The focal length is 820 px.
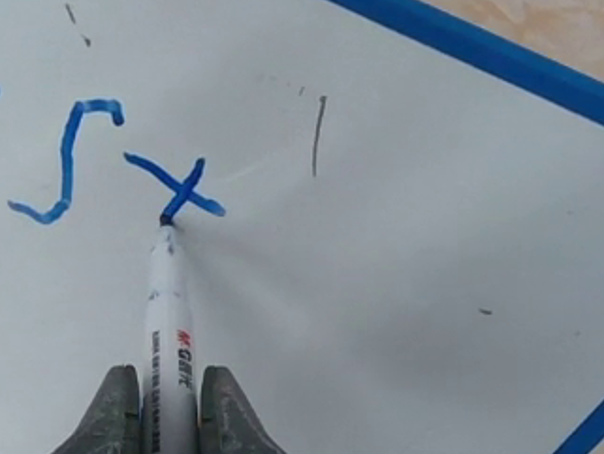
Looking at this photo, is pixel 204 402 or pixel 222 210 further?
pixel 222 210

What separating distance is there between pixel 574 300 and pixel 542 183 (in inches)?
1.11

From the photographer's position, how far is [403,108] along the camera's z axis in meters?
0.172

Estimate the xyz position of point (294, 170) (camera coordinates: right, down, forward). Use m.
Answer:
(-0.002, -0.012, 0.184)

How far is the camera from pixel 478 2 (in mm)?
365

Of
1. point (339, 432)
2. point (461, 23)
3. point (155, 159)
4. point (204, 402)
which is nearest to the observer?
point (204, 402)

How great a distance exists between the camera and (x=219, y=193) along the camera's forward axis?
0.192 meters

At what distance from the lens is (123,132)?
0.191m

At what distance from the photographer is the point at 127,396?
117mm

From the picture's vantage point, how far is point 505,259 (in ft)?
0.596

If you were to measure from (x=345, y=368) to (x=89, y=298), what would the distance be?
72mm

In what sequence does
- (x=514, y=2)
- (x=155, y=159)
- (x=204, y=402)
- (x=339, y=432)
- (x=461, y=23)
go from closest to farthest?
(x=204, y=402), (x=461, y=23), (x=155, y=159), (x=339, y=432), (x=514, y=2)

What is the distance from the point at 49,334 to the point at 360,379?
0.091 meters

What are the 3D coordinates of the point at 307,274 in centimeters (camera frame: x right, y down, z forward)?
(0.1, 1.1, 19.7)

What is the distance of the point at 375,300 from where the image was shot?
19.5cm

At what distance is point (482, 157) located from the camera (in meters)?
0.173

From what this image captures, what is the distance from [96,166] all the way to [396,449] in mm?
106

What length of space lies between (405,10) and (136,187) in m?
0.077

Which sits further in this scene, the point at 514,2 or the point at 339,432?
the point at 514,2

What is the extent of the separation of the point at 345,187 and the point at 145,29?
56mm

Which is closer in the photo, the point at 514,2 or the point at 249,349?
the point at 249,349

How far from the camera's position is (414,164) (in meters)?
0.177

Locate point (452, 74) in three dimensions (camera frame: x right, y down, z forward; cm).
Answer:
(2.9, -3.0, 16.6)
